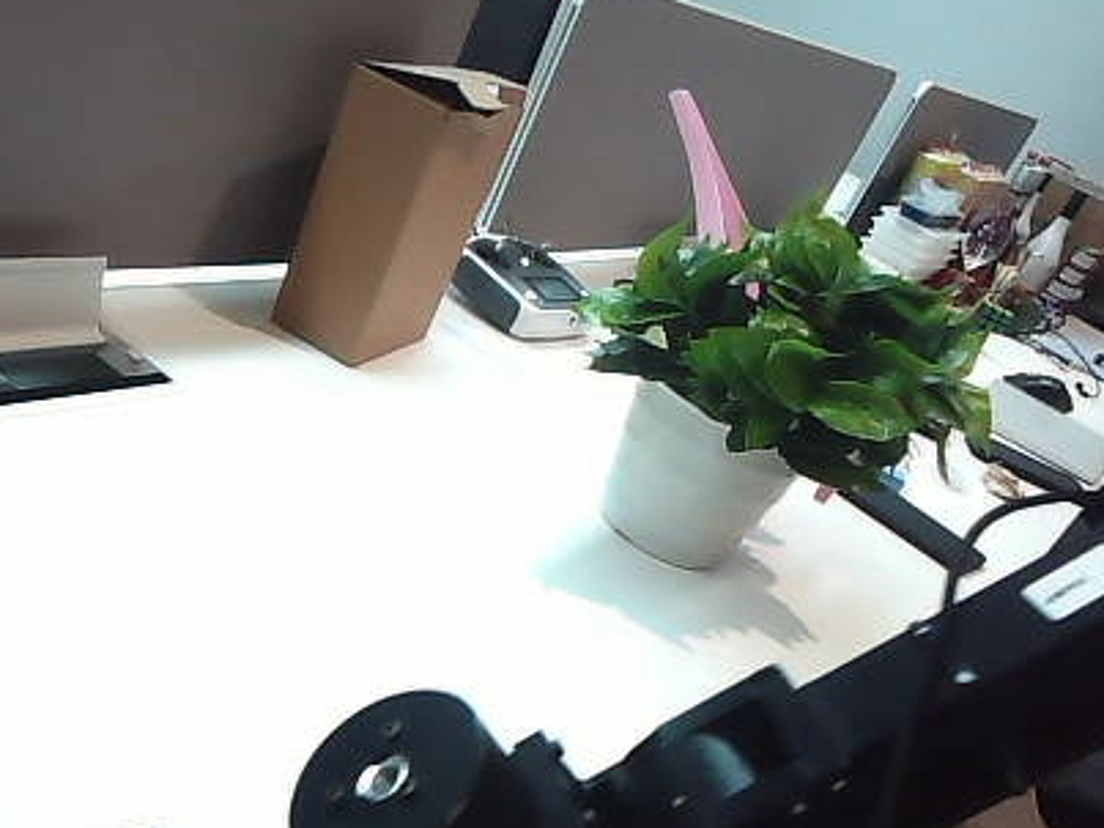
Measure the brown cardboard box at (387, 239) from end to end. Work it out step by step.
Actual span ≈ 25.9 cm
Edges: (346, 363), (444, 69)
Apparent span = √((444 − 346)² + (363 − 69)²) = 310 px
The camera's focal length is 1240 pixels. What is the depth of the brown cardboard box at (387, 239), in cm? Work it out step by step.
Depth = focal length × actual span / apparent span = 1240 × 25.9 / 310 = 103.6 cm
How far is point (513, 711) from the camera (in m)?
0.766
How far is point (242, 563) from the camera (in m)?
0.791
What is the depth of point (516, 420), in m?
1.165
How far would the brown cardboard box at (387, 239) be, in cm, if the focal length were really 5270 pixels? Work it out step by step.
Depth = focal length × actual span / apparent span = 5270 × 25.9 / 310 = 440.3 cm
